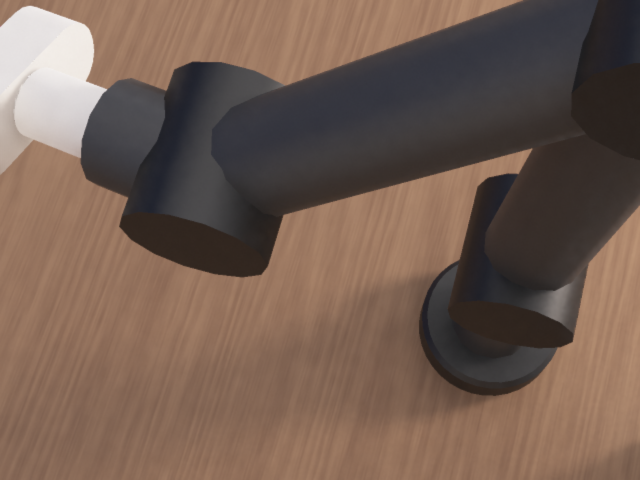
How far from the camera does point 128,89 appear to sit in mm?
634

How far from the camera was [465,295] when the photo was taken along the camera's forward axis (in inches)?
28.95

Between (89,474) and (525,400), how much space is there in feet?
1.155

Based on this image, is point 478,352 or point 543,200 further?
point 478,352

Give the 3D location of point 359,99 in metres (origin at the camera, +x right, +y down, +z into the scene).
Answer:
(0.019, -0.067, 0.535)

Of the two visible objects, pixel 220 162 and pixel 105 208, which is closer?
pixel 220 162

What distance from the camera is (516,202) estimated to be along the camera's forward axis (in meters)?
0.650

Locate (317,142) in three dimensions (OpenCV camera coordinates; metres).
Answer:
(-0.001, -0.048, 0.552)

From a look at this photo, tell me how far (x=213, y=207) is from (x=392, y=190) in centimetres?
40.6

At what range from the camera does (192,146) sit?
23.43 inches

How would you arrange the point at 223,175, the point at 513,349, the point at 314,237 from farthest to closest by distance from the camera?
the point at 314,237, the point at 513,349, the point at 223,175

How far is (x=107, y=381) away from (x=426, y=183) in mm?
316

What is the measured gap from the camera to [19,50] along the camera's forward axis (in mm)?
665

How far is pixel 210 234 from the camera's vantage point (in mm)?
593

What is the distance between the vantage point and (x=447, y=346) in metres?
0.889

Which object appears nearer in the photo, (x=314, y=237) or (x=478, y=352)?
(x=478, y=352)

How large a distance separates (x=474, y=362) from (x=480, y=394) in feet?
0.117

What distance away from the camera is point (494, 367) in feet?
2.900

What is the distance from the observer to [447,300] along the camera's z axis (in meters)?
0.902

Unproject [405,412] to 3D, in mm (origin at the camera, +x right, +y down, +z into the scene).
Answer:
(69, 138, 906)

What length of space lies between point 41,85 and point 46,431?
0.350m

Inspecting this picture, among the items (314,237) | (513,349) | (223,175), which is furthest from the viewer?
(314,237)

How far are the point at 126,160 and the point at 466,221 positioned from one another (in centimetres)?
41.5
